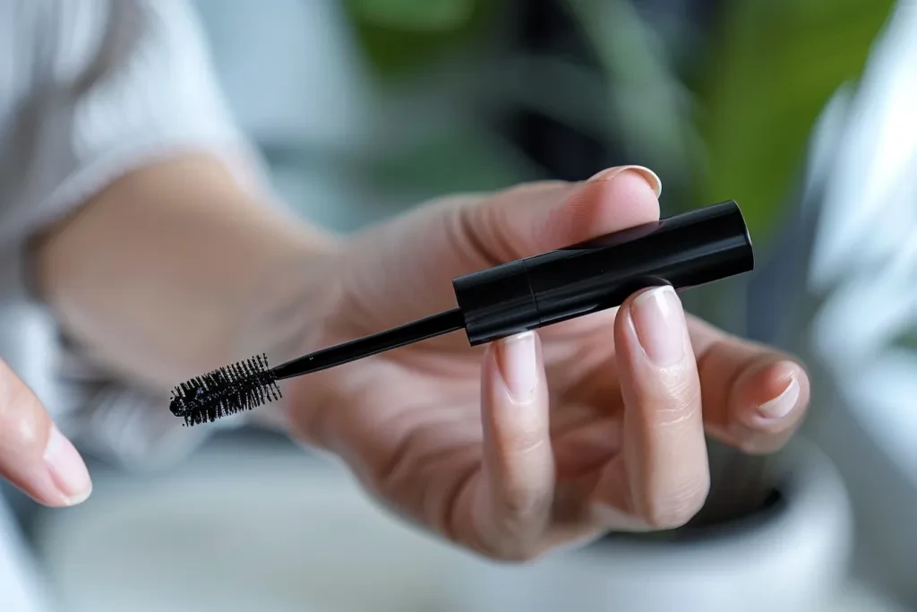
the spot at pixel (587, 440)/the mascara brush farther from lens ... The spot at pixel (587, 440)
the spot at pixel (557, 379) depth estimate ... 30 cm
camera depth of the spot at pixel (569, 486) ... 29 cm
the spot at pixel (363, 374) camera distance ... 32 cm
